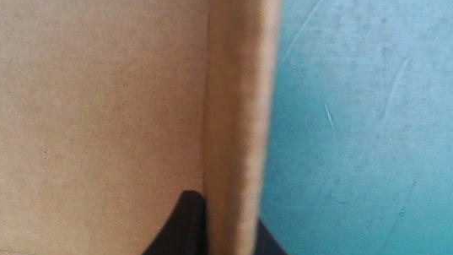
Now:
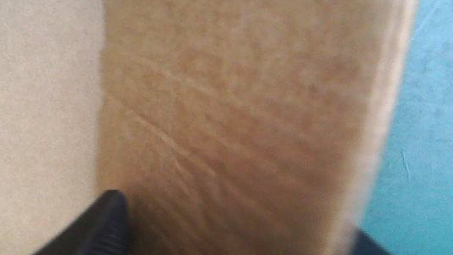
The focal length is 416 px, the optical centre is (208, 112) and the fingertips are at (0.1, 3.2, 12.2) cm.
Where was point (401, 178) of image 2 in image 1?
[325, 130]
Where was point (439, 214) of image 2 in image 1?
[363, 162]
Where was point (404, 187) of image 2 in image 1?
[329, 139]
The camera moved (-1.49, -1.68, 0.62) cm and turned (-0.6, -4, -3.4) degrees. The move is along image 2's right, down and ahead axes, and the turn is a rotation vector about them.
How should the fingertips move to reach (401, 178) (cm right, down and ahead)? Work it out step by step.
In image 1: (325, 130)
Lens distortion: small
Corrected for the turn = (325, 130) rotated by (0.6, 4, 3.4) degrees = (356, 134)
Parallax in x = 356 - 401 = -45 px
Pixels from centre = 356 - 208 = 148 px
Depth = (focal length * move right - pixels from centre * move ahead) / parallax = (416 * (-1.49) - 148 * 0.62) / (-45) = (-619.84 - 91.76) / (-45) = -711.6 / (-45) = 15.8 cm
Right of the camera = (x - centre x) * depth / focal length = (401 - 208) * 15.8 / 416 = 7.3 cm
Down from the camera = (y - centre y) * depth / focal length = (178 - 112) * 15.8 / 416 = 2.5 cm
Offset = (right, down, depth) - fingertips = (7.3, 2.5, 15.8) - (0.1, 3.2, 12.2) = (7.2, -0.7, 3.6) cm
Between the fingers? no
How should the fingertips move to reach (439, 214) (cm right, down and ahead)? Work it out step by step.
In image 1: (363, 162)
Lens distortion: small
Corrected for the turn = (363, 162) rotated by (0.6, 4, 3.4) degrees = (394, 169)
Parallax in x = 394 - 439 = -45 px
Pixels from centre = 394 - 208 = 186 px
Depth = (focal length * move right - pixels from centre * move ahead) / parallax = (416 * (-1.49) - 186 * 0.62) / (-45) = (-619.84 - 115.32) / (-45) = -735.16 / (-45) = 16.3 cm
Right of the camera: about 8.9 cm
Down from the camera: about 4.0 cm
Offset = (right, down, depth) - fingertips = (8.9, 4.0, 16.3) - (0.1, 3.2, 12.2) = (8.8, 0.8, 4.1) cm
Between the fingers? no
